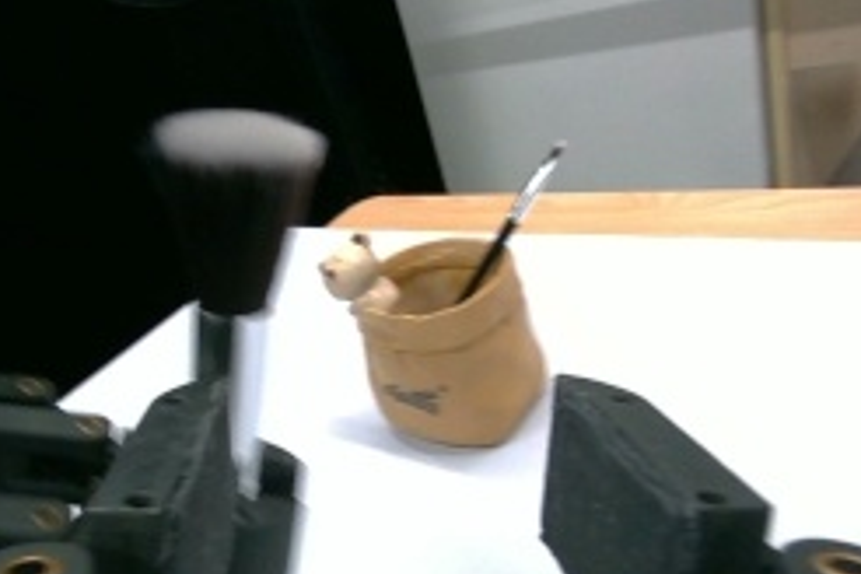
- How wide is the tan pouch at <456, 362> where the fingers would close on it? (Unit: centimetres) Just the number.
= 7.4
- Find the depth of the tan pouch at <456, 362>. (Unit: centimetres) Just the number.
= 32.7
